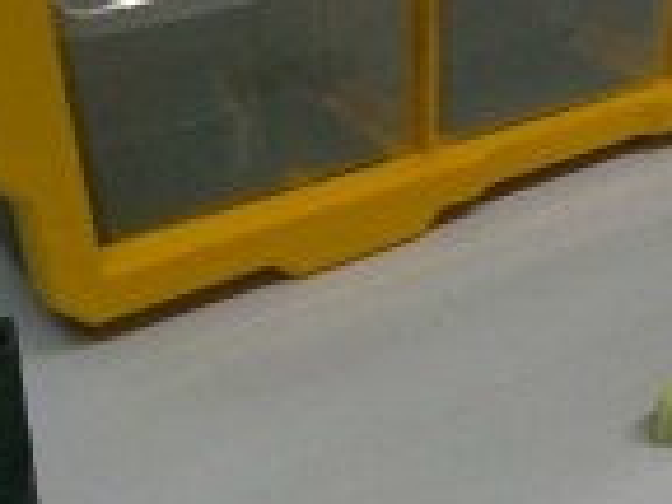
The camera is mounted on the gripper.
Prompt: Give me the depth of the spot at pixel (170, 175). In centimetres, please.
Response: 31.3cm

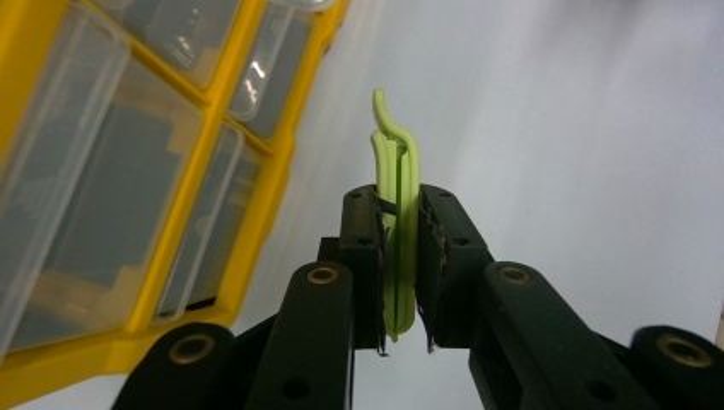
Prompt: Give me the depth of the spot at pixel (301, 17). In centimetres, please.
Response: 27.1cm

